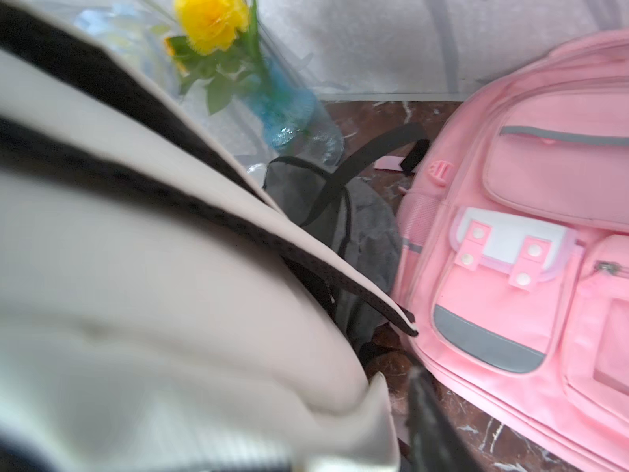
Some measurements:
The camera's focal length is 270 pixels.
left or right: the grey reflective strip at (x=505, y=354) position relative to gripper in the image?
right
Which way does the small front-pocket zipper at (x=613, y=269) have to go in the picture to reach the grey reflective strip at (x=505, y=354)? Up or down?
down
For the grey reflective strip at (x=505, y=354), the stationary target, which direction must the small front-pocket zipper at (x=613, y=269) be moved horizontally in the image?
left
